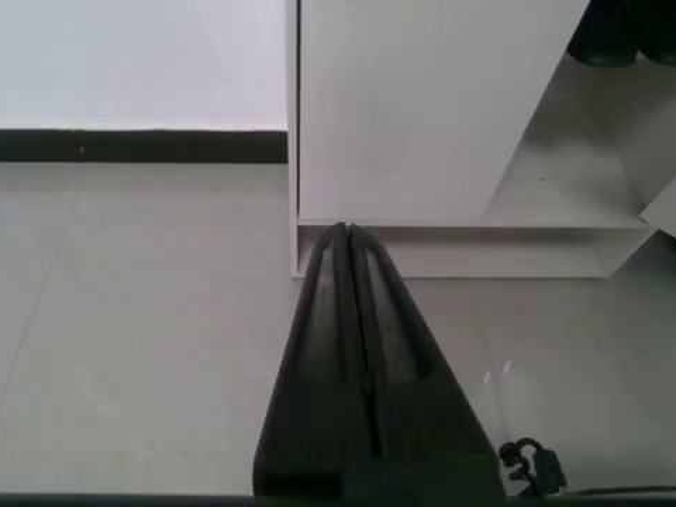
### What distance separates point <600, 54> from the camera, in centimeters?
Roughly 44.1 centimeters.

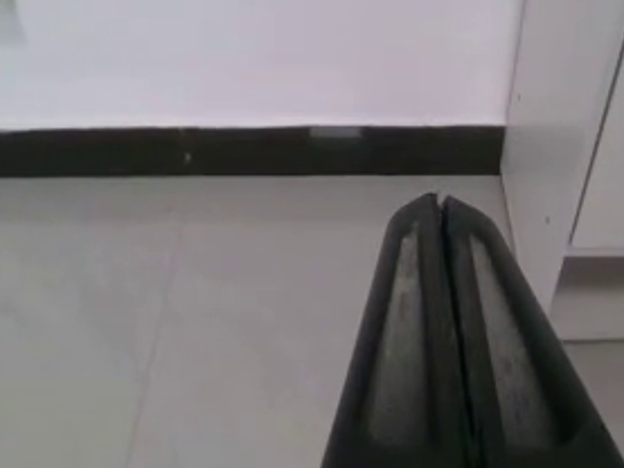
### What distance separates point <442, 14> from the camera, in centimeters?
Roughly 69.4 centimeters.

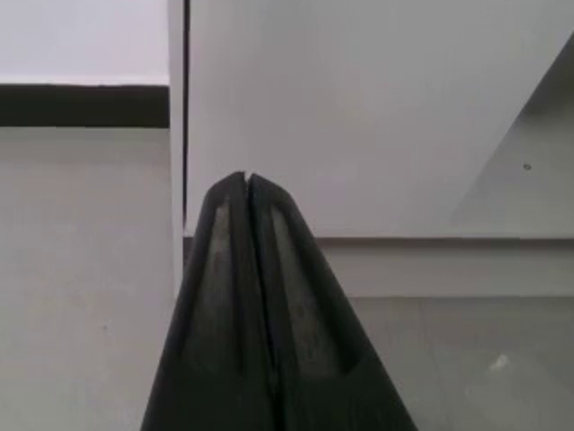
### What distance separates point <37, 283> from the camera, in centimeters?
Roughly 56.4 centimeters.

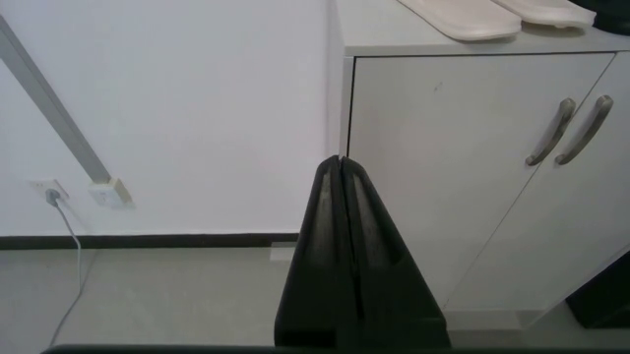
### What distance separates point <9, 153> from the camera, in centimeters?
Roughly 66.3 centimeters.

